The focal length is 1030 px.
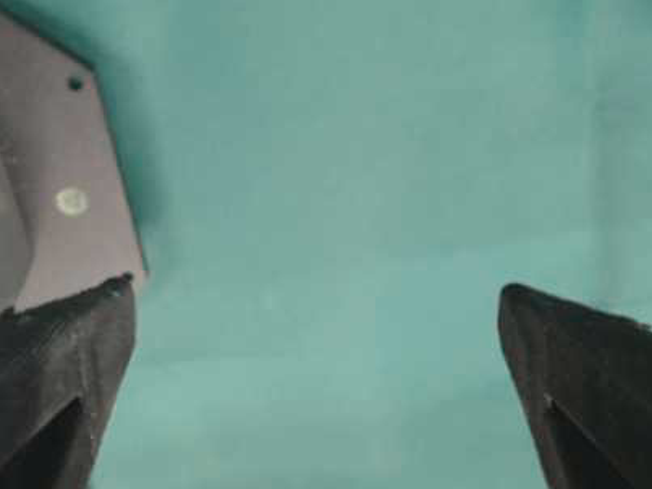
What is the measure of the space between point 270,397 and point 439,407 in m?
0.076

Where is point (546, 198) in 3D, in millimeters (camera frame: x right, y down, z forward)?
(89, -19, 428)

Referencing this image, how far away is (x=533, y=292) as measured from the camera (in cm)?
15.7

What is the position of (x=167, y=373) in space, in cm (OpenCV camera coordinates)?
(-6.8, 5.6, 45.4)

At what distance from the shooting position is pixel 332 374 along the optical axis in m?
0.461

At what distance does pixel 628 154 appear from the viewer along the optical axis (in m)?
0.421

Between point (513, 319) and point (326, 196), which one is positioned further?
point (326, 196)

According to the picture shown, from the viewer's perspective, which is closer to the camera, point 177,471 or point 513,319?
point 513,319

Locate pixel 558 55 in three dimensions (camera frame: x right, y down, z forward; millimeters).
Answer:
(88, -71, 399)

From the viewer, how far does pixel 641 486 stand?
10.8cm

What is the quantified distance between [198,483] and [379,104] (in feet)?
0.653

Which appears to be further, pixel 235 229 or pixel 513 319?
pixel 235 229

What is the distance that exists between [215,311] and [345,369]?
0.209ft

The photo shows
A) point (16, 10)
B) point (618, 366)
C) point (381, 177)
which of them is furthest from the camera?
point (381, 177)

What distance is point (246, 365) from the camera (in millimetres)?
455

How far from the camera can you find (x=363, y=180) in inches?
16.44

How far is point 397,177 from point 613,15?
101 mm

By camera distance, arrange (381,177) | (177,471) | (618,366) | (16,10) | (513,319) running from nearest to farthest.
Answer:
(618,366) < (513,319) < (16,10) < (381,177) < (177,471)

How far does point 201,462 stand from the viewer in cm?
47.9

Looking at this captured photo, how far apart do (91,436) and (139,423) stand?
32.2 cm

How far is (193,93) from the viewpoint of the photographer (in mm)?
395

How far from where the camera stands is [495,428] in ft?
1.577

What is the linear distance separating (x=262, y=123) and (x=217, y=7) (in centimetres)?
4.8
